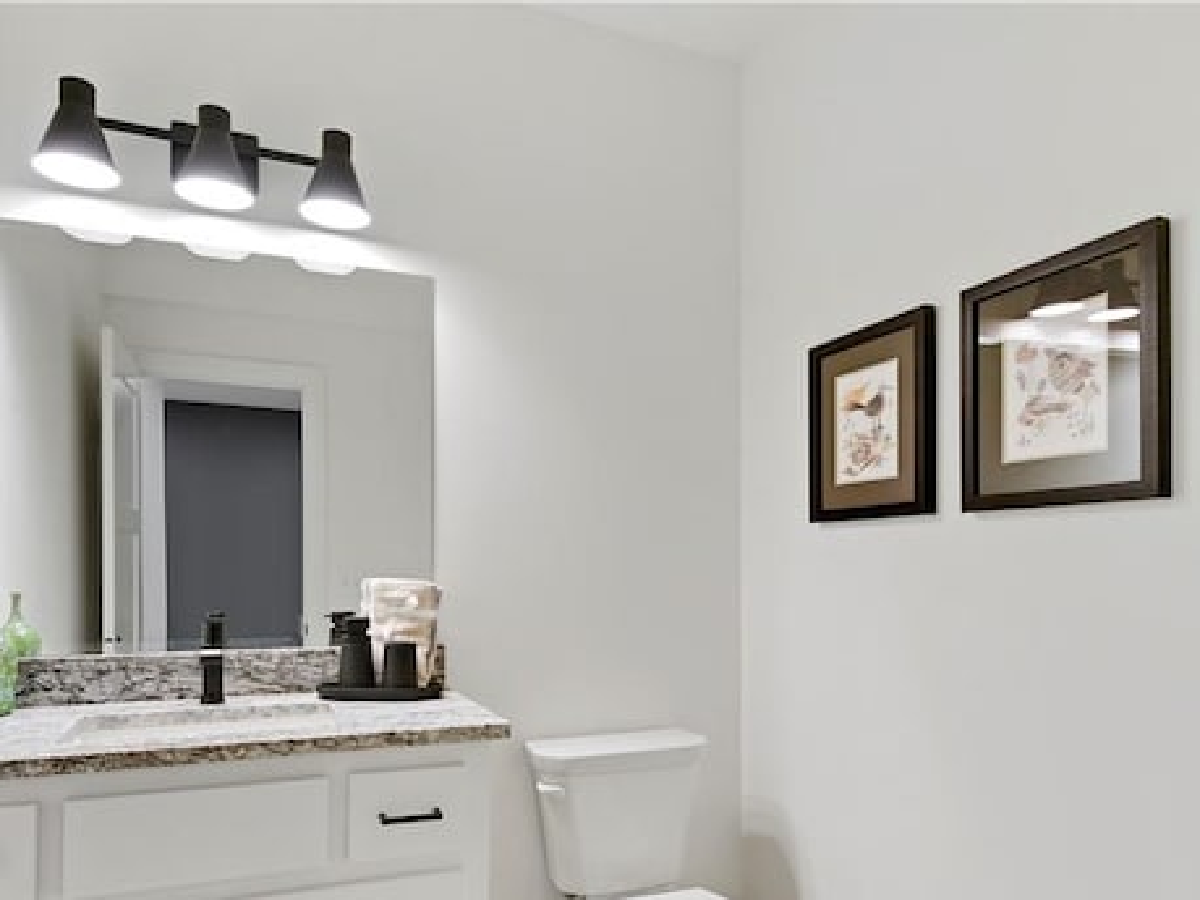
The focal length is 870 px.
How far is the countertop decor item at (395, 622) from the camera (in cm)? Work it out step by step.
Endpoints: (419, 578), (419, 685)
Actual size: about 24.7 cm
Apparent size = 685 - 578 = 107 px
Depth = focal length * actual size / apparent size = 870 * 24.7 / 107 = 200.8 cm
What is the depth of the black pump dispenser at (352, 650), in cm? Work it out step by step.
Endpoints: (351, 612), (356, 688)
Actual size: about 17.0 cm
Apparent size = sqrt((356 - 351)^2 + (688 - 612)^2) = 76 px
Depth = focal length * actual size / apparent size = 870 * 17.0 / 76 = 194.6 cm
